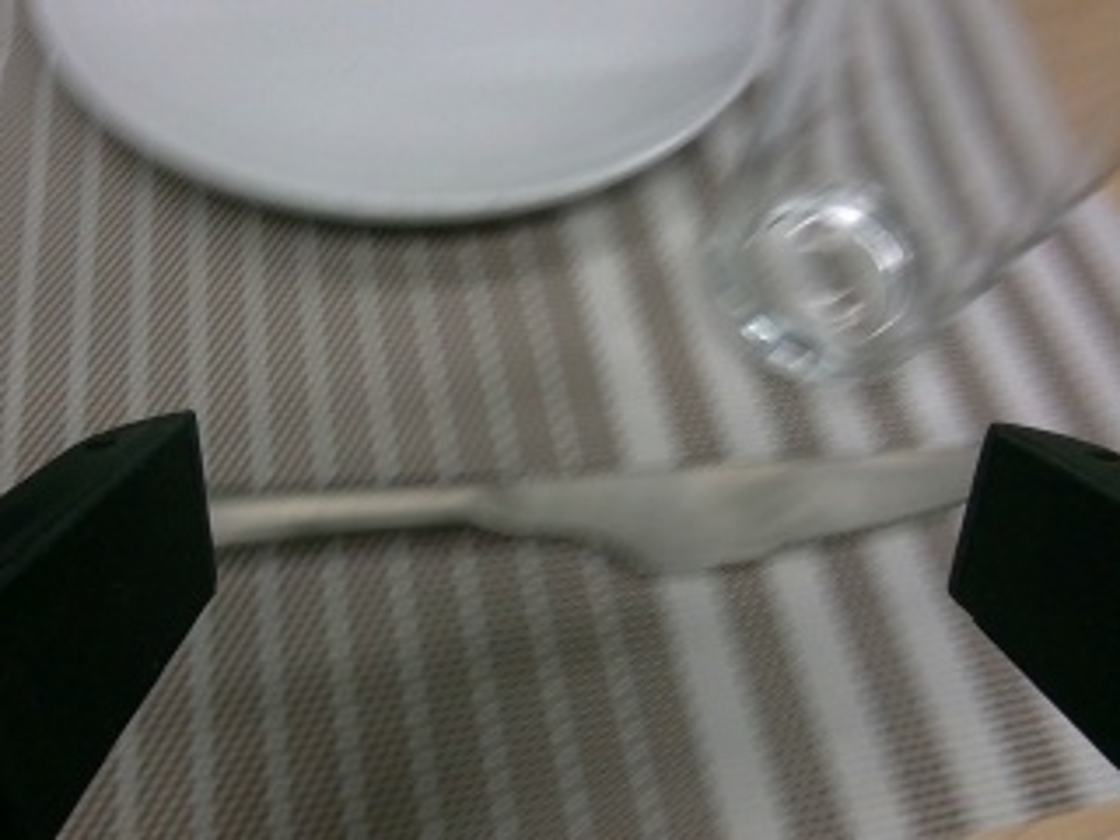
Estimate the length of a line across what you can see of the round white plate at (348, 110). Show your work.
Physical size ≈ 14.8 cm
Opposite edges: (89, 110), (719, 110)
Apparent size = 719 - 89 = 630 px
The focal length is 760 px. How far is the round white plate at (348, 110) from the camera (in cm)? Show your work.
Distance = focal length · physical size / apparent size = 760 · 14.8 / 630 = 17.9 cm
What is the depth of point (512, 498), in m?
0.153
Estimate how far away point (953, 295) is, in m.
0.134
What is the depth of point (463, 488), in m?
0.154
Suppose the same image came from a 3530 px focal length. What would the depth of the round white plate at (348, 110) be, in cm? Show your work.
Distance = focal length · physical size / apparent size = 3530 · 14.8 / 630 = 82.9 cm
